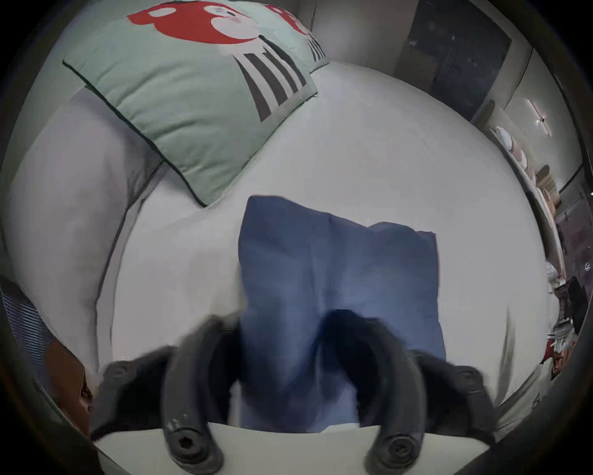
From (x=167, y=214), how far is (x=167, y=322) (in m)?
0.13

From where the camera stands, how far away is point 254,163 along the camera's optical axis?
0.23 meters

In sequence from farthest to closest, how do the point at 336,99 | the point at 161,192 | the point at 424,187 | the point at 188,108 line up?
the point at 336,99 → the point at 424,187 → the point at 161,192 → the point at 188,108

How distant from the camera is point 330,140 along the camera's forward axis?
262 mm

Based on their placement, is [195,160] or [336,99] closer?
[195,160]

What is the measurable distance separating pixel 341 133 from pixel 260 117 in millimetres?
153

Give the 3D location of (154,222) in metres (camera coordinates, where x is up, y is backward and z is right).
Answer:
(0.019, -0.180, -0.187)

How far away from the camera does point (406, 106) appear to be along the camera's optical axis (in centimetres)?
40.3

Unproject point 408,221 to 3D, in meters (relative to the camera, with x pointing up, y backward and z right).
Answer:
(0.022, -0.209, 0.153)

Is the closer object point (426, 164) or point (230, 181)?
point (230, 181)

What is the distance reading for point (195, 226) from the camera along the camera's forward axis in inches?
7.16

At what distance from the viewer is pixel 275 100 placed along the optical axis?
0.20m

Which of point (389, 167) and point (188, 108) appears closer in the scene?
point (188, 108)

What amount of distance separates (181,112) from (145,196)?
12.8cm

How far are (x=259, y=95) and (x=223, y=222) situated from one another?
6.93 inches

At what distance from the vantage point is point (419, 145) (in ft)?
0.97

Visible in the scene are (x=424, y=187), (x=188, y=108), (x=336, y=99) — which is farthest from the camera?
(x=336, y=99)

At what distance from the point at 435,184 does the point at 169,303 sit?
43.7cm

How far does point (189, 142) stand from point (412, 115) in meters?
0.59

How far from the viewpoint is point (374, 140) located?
277mm

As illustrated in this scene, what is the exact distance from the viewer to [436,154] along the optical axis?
0.29m

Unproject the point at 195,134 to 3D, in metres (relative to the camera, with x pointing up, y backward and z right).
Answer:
(0.110, -0.147, -0.108)

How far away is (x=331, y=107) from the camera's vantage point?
318mm
